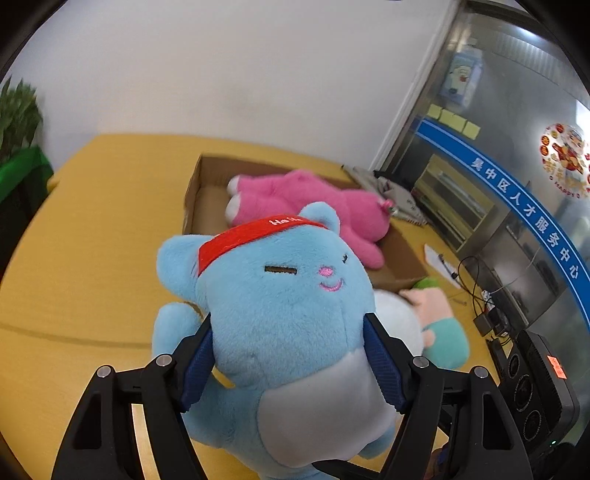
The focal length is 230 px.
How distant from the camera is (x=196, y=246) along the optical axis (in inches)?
4.99

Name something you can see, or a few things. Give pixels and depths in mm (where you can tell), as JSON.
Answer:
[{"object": "light-blue plush bear", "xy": [288, 310], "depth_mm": 92}, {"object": "pink plush", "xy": [306, 199]}, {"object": "green plant", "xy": [18, 122]}, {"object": "yellow wooden table", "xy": [92, 251]}, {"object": "open cardboard box", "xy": [207, 199], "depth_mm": 439}]

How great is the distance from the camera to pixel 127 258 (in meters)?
0.284

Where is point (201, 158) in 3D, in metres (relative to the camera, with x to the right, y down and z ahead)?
(-0.194, -0.205, 0.429)

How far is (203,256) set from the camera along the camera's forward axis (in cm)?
11.4

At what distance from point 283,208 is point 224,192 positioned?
0.172 m

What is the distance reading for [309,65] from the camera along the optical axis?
0.648 meters

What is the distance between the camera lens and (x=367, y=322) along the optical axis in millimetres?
100

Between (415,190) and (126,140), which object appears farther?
(415,190)

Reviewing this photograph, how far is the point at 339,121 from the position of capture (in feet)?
2.870

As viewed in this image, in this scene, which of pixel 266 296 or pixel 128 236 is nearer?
pixel 266 296

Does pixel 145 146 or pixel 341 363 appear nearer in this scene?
pixel 341 363

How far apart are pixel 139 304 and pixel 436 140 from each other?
1283 mm

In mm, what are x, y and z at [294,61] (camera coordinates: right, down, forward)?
(13, -726, 624)

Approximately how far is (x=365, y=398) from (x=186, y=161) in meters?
0.663

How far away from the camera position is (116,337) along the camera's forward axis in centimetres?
20.0

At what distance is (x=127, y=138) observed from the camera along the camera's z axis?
562 mm

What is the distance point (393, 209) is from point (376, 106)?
74.7 centimetres
